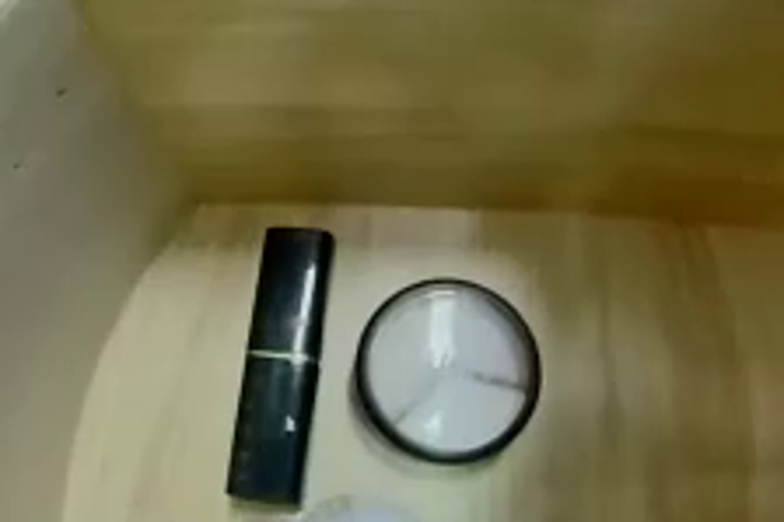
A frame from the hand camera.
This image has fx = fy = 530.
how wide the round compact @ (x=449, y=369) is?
5.1 centimeters
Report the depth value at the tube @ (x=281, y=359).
14.6 centimeters
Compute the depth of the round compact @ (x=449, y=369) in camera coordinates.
14.5 centimeters
